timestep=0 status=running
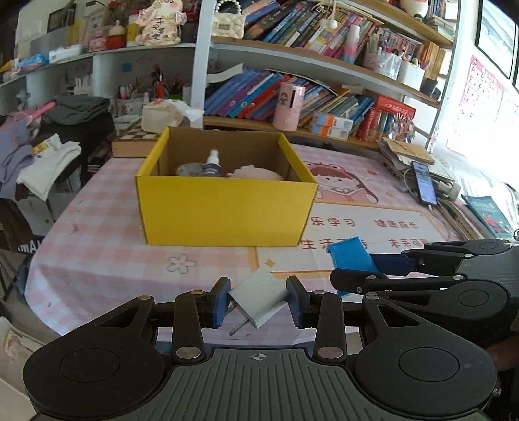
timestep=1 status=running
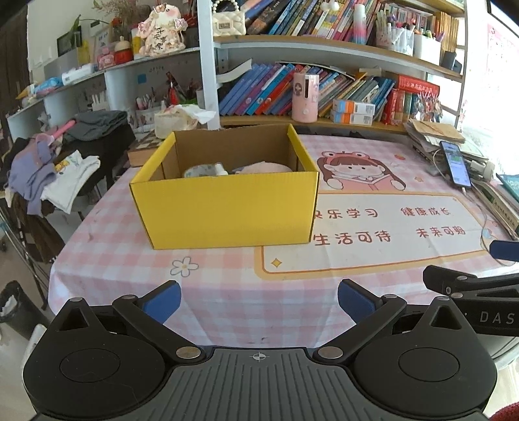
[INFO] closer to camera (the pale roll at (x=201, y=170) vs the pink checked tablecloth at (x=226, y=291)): The pink checked tablecloth
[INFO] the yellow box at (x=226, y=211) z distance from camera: 12.1 inches
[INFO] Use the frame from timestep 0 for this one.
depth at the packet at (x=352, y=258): 8.0 inches
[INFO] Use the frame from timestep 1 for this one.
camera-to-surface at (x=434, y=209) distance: 16.6 inches
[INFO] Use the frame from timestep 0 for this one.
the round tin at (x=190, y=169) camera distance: 18.3 inches
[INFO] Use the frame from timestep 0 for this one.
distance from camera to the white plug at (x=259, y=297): 5.1 inches
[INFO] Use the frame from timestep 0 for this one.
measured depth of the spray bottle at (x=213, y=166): 15.8 inches
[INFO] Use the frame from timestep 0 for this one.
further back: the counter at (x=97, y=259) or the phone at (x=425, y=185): The phone
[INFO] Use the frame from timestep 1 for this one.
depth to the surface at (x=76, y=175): 20.9 inches
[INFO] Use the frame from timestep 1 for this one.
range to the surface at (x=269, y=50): 30.9 inches
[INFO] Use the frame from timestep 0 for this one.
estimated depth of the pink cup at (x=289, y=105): 28.1 inches
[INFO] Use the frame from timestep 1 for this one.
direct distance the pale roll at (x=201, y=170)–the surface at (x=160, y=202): 7.9 inches
